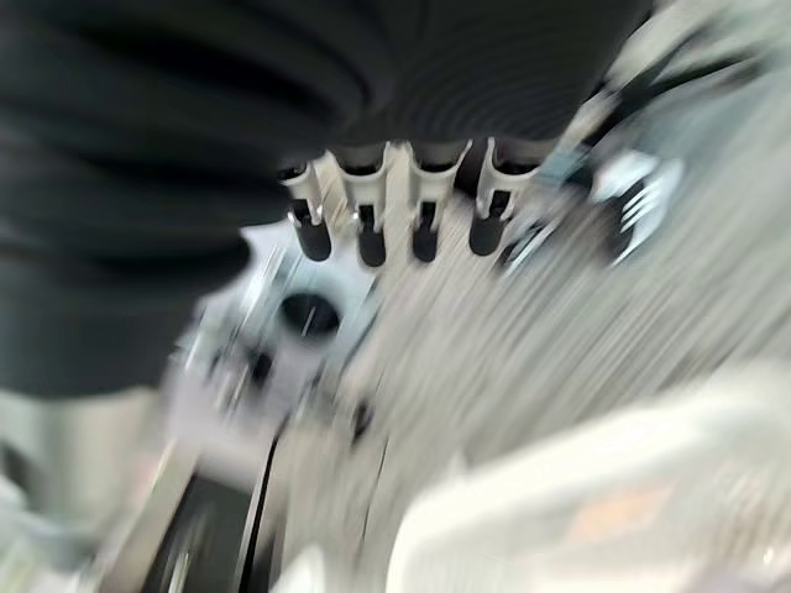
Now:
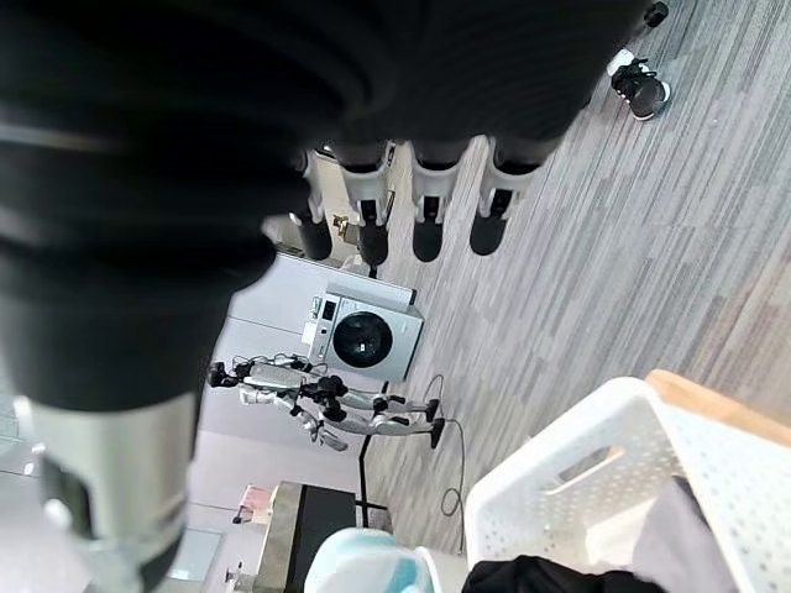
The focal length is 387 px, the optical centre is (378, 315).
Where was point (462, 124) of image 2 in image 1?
on the gripper
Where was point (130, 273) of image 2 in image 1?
on the gripper
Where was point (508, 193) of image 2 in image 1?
on the gripper
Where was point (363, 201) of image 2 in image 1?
on the gripper
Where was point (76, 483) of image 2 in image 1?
on the gripper
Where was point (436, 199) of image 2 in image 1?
on the gripper
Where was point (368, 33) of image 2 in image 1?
on the gripper
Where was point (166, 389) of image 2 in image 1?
on the gripper
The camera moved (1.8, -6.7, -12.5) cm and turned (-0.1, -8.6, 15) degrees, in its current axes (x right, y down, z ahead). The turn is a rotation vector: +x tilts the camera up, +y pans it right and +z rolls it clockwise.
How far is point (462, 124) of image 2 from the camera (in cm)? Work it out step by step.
Match in image 1: it moves with the camera, so can't triangulate
Depth by eye ~ 7.0 cm
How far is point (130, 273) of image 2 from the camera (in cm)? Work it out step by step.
Match in image 1: it moves with the camera, so can't triangulate
Depth by eye ~ 5.2 cm
